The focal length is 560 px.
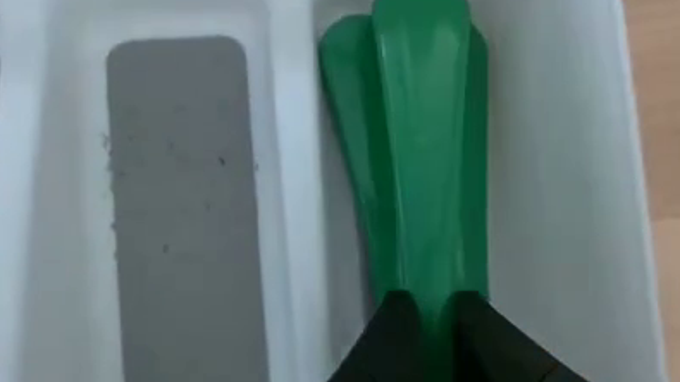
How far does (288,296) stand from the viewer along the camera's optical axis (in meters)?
0.14

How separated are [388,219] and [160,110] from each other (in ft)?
0.22

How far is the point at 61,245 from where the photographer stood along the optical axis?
13.8 centimetres

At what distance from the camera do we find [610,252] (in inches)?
4.22

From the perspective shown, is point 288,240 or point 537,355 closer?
point 537,355

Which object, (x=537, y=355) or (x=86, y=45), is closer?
(x=537, y=355)

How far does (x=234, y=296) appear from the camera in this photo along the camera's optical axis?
0.14 metres

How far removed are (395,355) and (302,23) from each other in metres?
0.09

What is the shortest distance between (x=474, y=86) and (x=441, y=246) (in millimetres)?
40

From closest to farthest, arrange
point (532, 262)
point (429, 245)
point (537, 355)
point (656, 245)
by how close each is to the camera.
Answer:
point (537, 355)
point (429, 245)
point (532, 262)
point (656, 245)

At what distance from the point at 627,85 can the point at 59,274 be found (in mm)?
132

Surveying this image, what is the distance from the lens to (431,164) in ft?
0.38

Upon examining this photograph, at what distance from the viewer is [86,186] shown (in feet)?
0.47

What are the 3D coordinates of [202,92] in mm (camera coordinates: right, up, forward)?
(-35, 25, 147)

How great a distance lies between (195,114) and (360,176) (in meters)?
0.05

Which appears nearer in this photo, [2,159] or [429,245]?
[429,245]

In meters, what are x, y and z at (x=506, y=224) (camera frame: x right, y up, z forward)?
(0.043, -0.009, 0.140)

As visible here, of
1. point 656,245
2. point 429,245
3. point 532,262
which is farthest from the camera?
point 656,245

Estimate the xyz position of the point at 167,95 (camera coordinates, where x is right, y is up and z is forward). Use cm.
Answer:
(-4.4, 2.4, 14.7)

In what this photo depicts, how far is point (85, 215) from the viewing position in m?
0.14

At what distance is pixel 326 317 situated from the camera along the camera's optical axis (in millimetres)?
141

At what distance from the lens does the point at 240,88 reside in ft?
0.48

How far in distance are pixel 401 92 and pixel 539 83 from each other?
0.102ft
